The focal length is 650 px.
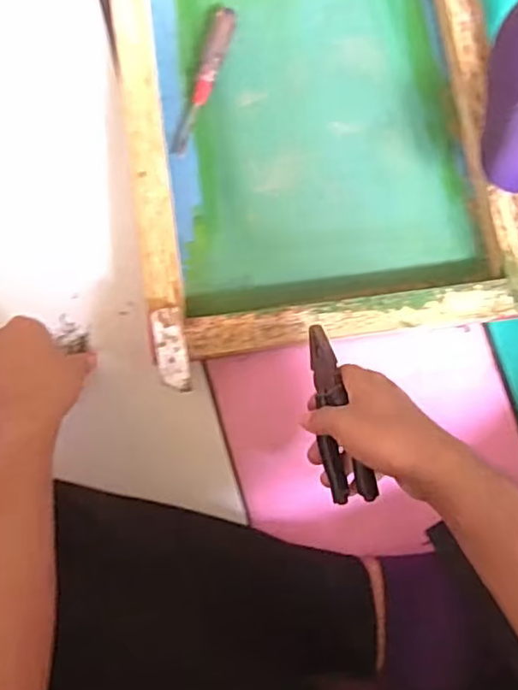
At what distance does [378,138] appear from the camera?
65.7cm

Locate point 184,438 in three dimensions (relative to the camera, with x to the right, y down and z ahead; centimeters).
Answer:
(-6.9, 8.7, 62.3)

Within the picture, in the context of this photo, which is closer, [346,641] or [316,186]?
[346,641]

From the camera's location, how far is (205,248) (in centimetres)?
63.9

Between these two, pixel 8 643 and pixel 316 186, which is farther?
pixel 316 186

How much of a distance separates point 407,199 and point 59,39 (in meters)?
0.40

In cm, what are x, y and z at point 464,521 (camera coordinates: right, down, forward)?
(13.6, 11.6, 43.3)

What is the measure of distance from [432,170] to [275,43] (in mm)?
211

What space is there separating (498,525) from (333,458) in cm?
16.3

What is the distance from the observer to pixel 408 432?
0.46 m

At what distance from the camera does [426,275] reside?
653 mm

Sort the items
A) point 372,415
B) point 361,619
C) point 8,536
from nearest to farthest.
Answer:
point 8,536 < point 372,415 < point 361,619

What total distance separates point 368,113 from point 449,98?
0.275ft

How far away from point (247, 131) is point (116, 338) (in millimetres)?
246

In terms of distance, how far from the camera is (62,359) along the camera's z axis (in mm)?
532

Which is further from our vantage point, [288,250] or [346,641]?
[288,250]

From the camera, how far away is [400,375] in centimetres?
63.5

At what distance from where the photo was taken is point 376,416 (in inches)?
18.84

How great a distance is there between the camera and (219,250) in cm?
64.0

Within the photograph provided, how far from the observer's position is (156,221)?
606 mm

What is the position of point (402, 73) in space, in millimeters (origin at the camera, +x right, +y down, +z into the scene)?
(150, -283, 660)

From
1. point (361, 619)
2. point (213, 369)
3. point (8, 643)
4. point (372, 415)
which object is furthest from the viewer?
point (213, 369)

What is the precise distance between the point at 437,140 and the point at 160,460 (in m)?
0.42
